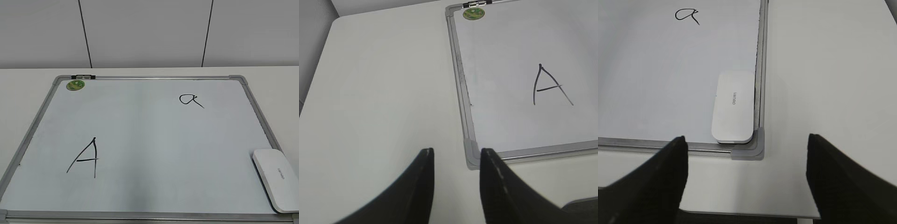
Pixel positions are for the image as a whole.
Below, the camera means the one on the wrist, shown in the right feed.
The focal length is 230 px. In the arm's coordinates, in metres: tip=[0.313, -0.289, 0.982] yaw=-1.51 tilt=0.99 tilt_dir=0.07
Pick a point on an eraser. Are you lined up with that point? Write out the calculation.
Eraser: pixel (733, 107)
Spot straight below the gripper: (746, 209)
Error right in the picture ≈ -0.017 m
Error up in the picture ≈ 0.146 m
Picture right, in the arm's axes = (cos(yaw), sin(yaw)) = (cos(-1.51), sin(-1.51)) = (0.061, -0.998)
Picture up, in the arm's axes = (-sin(yaw), cos(yaw)) = (0.998, 0.061)
Move = error right × picture right + error up × picture up = -0.017 × (0.061, -0.998) + 0.146 × (0.998, 0.061) = (0.145, 0.026) m
Target = tip + move = (0.313, -0.289) + (0.145, 0.026) = (0.458, -0.263) m
Length of the move = √(0.145² + 0.026²) = 0.147 m
Lined up (within 0.02 m)? 0.147 ≥ 0.02, so no
